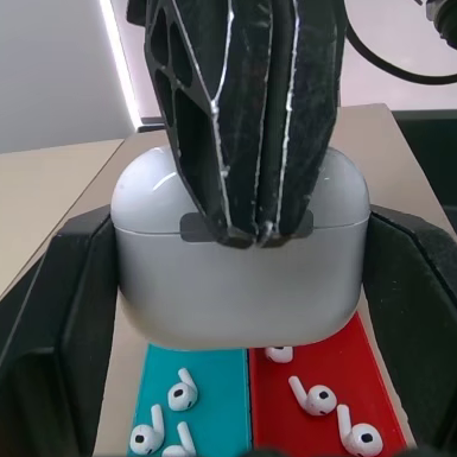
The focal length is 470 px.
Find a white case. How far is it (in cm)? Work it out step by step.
Pixel: (239, 266)
Endpoints: (118, 247), (364, 250)
Apparent span = sqrt((364 - 118)^2 + (250 - 247)^2) = 246 px
Physical span: about 4.8 cm
Depth = focal length * physical span / apparent span = 470 * 4.8 / 246 = 9.2 cm
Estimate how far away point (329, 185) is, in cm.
8.5
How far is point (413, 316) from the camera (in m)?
0.072
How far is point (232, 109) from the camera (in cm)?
6.4
